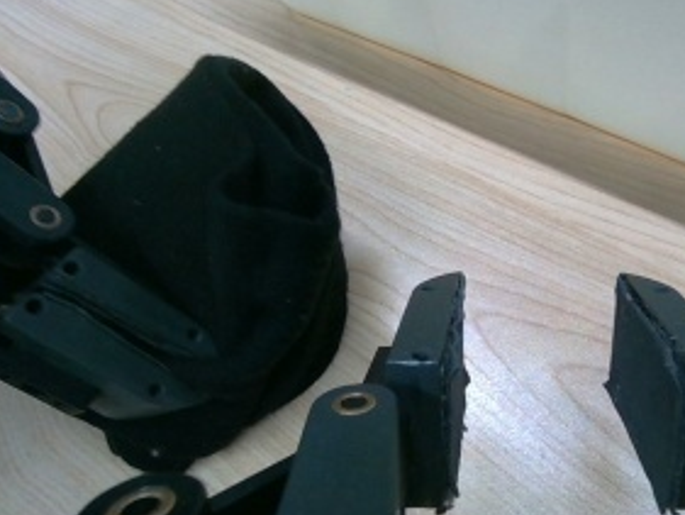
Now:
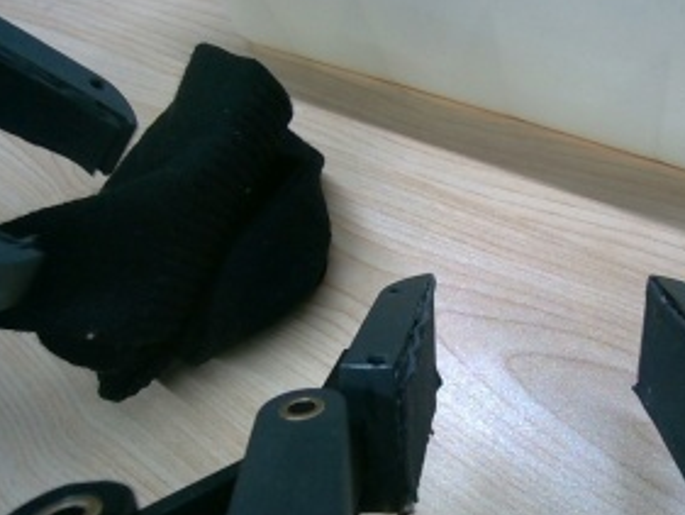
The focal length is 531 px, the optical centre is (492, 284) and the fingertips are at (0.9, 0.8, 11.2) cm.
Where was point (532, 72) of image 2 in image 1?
[602, 74]
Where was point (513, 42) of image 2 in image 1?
[587, 42]
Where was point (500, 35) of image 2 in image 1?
[575, 33]
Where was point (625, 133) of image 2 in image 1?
out of view
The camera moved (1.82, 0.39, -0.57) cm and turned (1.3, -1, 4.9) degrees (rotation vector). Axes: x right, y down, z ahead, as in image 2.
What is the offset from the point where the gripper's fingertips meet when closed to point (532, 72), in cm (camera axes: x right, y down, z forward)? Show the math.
In image 1: (602, 74)
Lens distortion: small
With the camera's turn undone = (602, 74) rotated by (-1.3, 1, -4.9) degrees = (593, 78)
Parallax in x = 593 - 532 = 61 px
Pixels from centre = 593 - 492 = 101 px
Depth = (focal length × move right - pixels from centre × move ahead) / parallax = (531 × 1.82 - 101 × (-0.57)) / 61 = (966.42 - (-57.57)) / 61 = 1023.99 / 61 = 16.8 cm
Right of the camera = (x - centre x) × depth / focal length = (532 - 492) × 16.8 / 531 = 1.3 cm
Down from the camera = (y - centre y) × depth / focal length = (72 - 284) × 16.8 / 531 = -6.7 cm
Offset = (right, down, depth) - fingertips = (1.3, -6.7, 16.8) - (0.9, 0.8, 11.2) = (0.4, -7.5, 5.6) cm
Would closing now pinch that exact spot? no
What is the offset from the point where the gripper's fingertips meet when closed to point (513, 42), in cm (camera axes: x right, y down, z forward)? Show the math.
In image 1: (587, 42)
Lens distortion: small
With the camera's turn undone = (587, 42) rotated by (-1.3, 1, -4.9) degrees = (575, 48)
Parallax in x = 575 - 513 = 62 px
Pixels from centre = 575 - 492 = 83 px
Depth = (focal length × move right - pixels from centre × move ahead) / parallax = (531 × 1.82 - 83 × (-0.57)) / 62 = (966.42 - (-47.31)) / 62 = 1013.73 / 62 = 16.4 cm
Right of the camera = (x - centre x) × depth / focal length = (513 - 492) × 16.4 / 531 = 0.6 cm
Down from the camera = (y - centre y) × depth / focal length = (42 - 284) × 16.4 / 531 = -7.5 cm
Offset = (right, down, depth) - fingertips = (0.6, -7.5, 16.4) - (0.9, 0.8, 11.2) = (-0.3, -8.3, 5.2) cm
Would closing now pinch that exact spot? no
